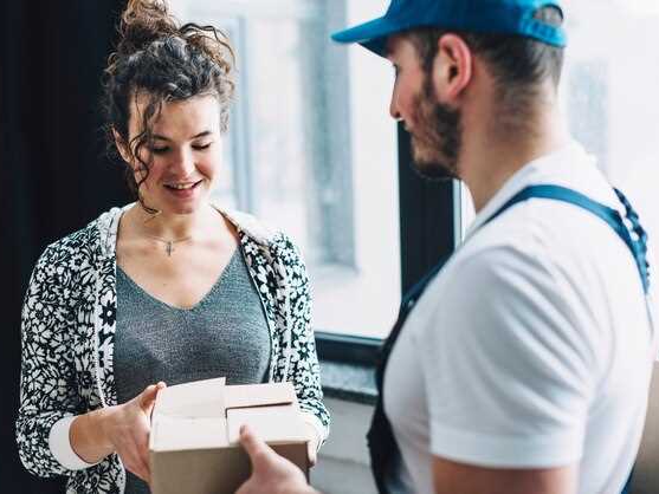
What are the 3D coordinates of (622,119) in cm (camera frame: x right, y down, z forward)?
(67, -29, 189)

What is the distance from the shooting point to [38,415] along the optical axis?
142 centimetres

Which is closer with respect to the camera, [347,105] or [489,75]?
[489,75]

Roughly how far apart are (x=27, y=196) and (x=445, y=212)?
1.08 m

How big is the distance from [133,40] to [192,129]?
23 cm

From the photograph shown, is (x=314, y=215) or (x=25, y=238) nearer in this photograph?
(x=25, y=238)

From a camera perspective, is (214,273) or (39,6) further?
(39,6)

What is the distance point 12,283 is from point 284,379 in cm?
100

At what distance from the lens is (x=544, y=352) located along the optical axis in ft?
2.38

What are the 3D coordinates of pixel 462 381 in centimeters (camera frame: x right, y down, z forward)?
(12, 12, 74)

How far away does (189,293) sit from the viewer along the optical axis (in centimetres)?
150

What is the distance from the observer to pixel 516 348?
0.72 meters

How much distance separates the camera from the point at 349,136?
2826 mm

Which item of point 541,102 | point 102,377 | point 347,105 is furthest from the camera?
point 347,105

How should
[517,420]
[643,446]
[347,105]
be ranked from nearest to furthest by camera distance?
[517,420]
[643,446]
[347,105]

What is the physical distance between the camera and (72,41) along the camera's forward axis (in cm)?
211

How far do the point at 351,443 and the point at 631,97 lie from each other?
1053mm

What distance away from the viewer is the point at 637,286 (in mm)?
843

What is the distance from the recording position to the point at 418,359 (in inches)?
31.5

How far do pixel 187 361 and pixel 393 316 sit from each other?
3.67ft

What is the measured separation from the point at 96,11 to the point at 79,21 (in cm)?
5

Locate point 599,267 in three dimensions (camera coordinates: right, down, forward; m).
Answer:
(0.25, 0.02, 0.78)

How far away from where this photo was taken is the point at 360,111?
2720mm
